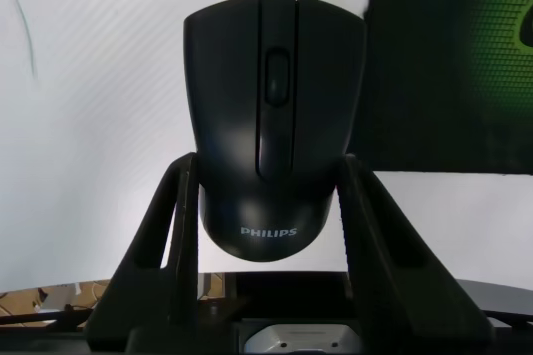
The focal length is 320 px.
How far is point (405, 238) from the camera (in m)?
0.087
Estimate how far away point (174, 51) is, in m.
0.207
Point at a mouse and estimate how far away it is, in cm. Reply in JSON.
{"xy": [276, 50], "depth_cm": 9.6}
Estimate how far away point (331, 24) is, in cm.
9.7
